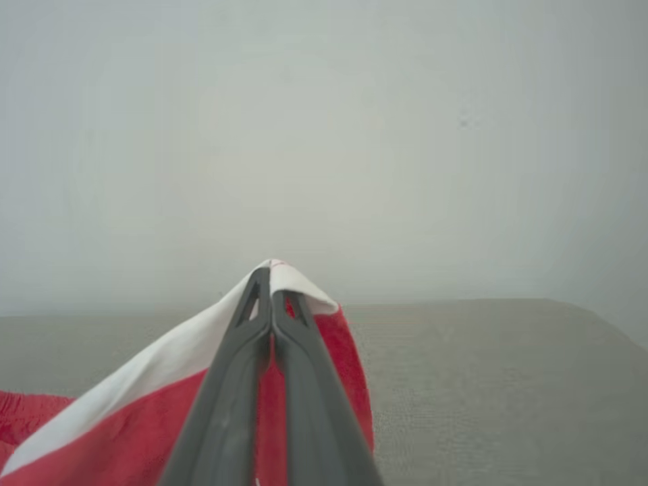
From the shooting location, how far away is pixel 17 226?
1.790 feet

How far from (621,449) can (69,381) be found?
495mm

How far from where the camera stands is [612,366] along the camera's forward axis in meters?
0.321

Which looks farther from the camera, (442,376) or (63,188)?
(63,188)

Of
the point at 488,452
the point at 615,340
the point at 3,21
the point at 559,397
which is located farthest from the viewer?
the point at 3,21

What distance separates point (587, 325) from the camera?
1.278 feet

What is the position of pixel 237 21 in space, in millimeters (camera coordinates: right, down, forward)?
(-119, -305, 453)

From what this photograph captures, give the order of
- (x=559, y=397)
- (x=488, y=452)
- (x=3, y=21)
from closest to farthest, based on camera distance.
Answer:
(x=488, y=452) < (x=559, y=397) < (x=3, y=21)

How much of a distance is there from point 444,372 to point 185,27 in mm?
543

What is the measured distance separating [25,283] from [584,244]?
41.31 inches

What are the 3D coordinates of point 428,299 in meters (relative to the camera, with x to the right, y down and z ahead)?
(0.189, 0.104, 0.612)

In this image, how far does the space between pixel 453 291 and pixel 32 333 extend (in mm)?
671

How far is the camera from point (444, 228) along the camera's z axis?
1.853 feet

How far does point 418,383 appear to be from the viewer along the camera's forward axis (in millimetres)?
298

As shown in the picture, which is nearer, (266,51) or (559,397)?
(559,397)

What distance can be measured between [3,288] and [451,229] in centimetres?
89.5

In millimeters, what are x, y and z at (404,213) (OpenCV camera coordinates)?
(129, -47, 555)

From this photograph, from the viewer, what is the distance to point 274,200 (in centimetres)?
54.3

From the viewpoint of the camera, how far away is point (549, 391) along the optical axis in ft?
0.947

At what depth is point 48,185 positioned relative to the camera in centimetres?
52.2

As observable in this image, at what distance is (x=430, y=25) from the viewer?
465 millimetres

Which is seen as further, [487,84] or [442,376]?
[487,84]

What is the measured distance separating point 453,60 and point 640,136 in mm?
304
